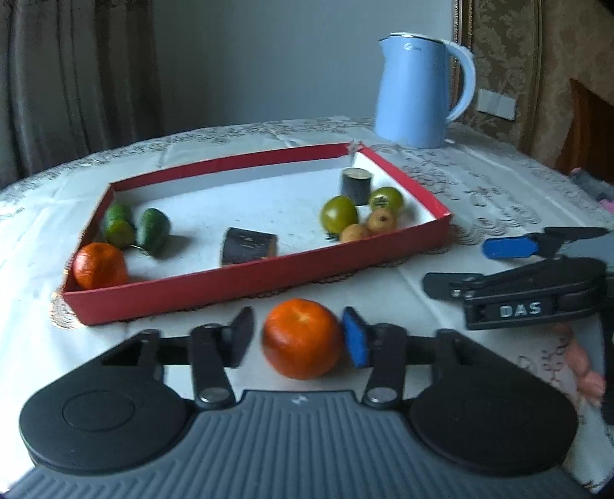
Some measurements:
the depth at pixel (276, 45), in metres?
Its depth is about 0.937m.
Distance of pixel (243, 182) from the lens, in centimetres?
Estimated at 32.9cm.
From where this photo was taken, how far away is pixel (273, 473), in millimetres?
Estimated at 38mm.
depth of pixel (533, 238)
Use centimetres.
It's 18.4cm away.
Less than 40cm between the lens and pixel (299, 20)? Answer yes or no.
no
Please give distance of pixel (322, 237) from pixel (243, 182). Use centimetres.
It's about 13.6cm.
